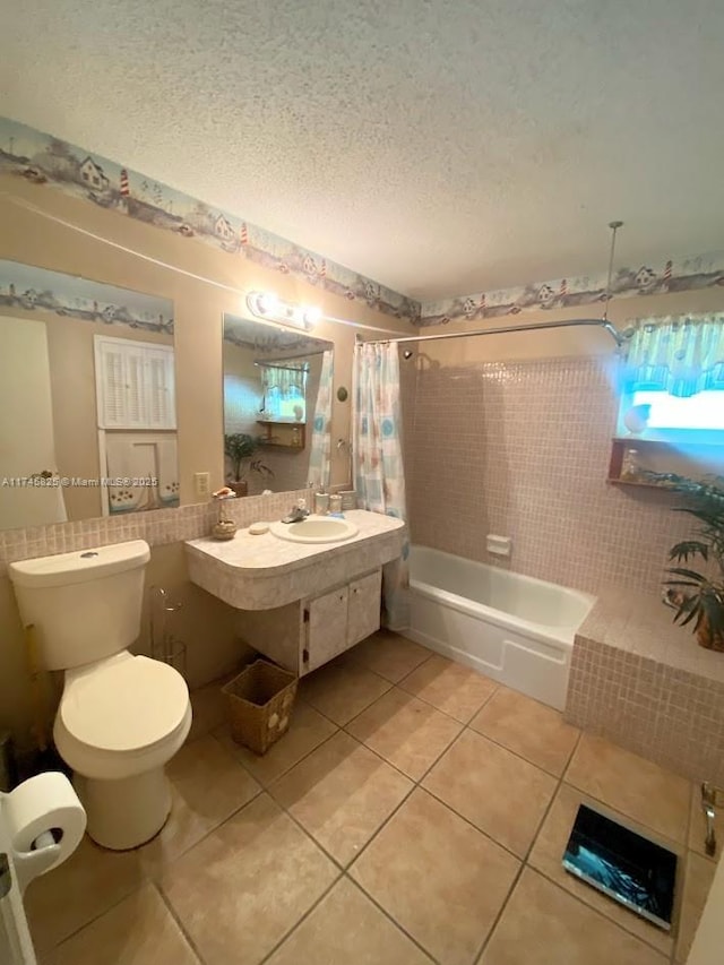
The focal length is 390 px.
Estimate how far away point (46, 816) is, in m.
0.645
